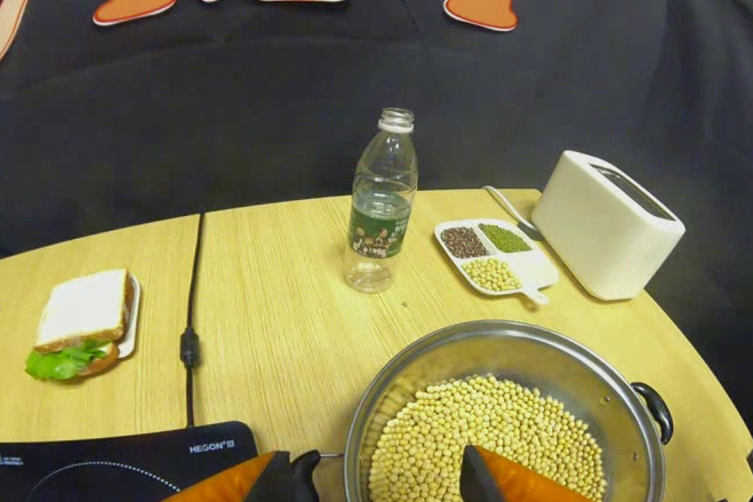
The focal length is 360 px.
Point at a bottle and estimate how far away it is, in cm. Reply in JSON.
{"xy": [383, 192], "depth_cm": 31.4}
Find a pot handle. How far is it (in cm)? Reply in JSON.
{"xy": [647, 392], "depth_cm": 28.4}
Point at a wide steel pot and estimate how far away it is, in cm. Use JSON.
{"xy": [520, 352], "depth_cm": 31.0}
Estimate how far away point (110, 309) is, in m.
0.290
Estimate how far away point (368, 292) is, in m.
0.406
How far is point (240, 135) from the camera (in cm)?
45.1
